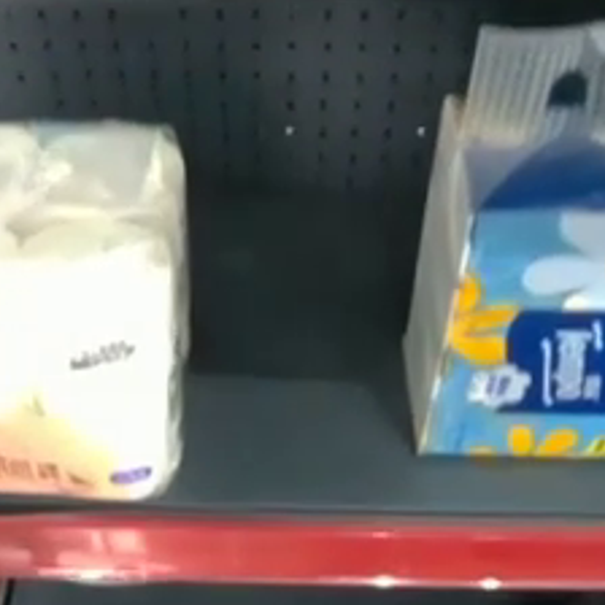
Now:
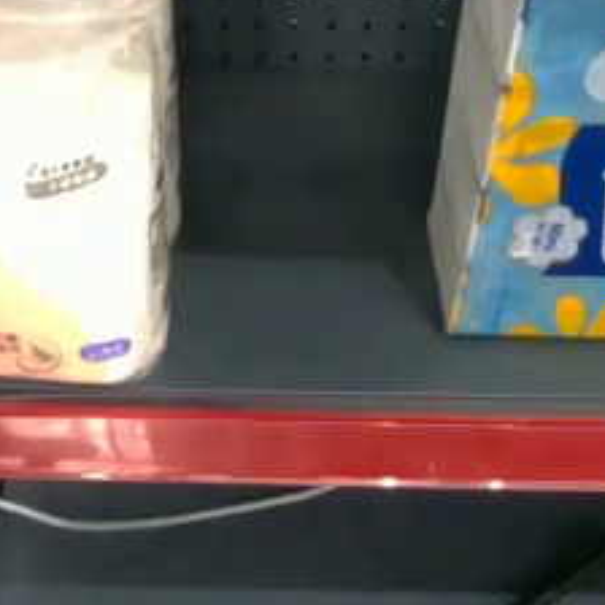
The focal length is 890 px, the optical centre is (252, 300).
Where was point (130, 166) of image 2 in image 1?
[155, 345]
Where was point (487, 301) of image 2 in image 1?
[450, 430]
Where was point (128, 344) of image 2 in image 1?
[149, 470]
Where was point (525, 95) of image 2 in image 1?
[474, 291]
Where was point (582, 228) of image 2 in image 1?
[526, 379]
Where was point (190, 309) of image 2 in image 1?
[199, 431]
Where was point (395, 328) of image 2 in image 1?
[374, 446]
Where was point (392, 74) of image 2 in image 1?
[376, 196]
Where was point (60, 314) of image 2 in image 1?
[95, 450]
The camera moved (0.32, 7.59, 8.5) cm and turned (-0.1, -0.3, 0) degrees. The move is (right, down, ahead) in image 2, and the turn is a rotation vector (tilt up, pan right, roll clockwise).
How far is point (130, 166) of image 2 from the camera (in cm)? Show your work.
Match in image 1: (155, 345)
Lens distortion: small
Corrected for the turn = (155, 345) rotated by (0.1, 0.3, 0) degrees = (160, 343)
Parallax in y = 343 - 166 = 177 px
Pixels from centre = 343 - 300 = 43 px
Depth = (focal length · move down - pixels from centre · move ahead) / parallax = (890 · 7.59 - 43 · 8.5) / 177 = (6755.1 - 365.5) / 177 = 6389.6 / 177 = 36.1 cm
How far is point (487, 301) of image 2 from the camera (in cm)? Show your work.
Match in image 1: (450, 430)
Lens distortion: small
Corrected for the turn = (450, 430) rotated by (0.1, 0.3, 0) degrees = (455, 429)
Parallax in y = 429 - 301 = 128 px
Pixels from centre = 429 - 300 = 129 px
Depth = (focal length · move down - pixels from centre · move ahead) / parallax = (890 · 7.59 - 129 · 8.5) / 128 = (6755.1 - 1096.5) / 128 = 5658.6 / 128 = 44.2 cm
